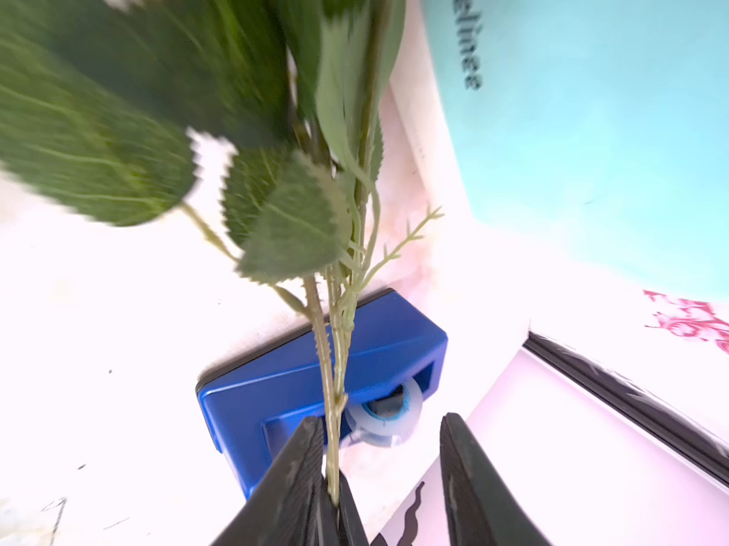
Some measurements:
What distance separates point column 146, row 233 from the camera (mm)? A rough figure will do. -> 136 millimeters
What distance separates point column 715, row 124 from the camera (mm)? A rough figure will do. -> 81 millimeters
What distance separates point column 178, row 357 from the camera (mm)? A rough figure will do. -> 171 millimeters
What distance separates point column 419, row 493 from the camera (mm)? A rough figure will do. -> 616 millimeters
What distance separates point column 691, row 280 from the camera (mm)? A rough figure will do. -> 119 millimeters
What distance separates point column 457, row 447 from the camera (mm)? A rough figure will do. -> 75 millimeters
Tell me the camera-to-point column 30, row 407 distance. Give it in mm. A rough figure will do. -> 140 millimeters
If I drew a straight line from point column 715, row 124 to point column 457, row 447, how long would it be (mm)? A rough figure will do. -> 111 millimeters
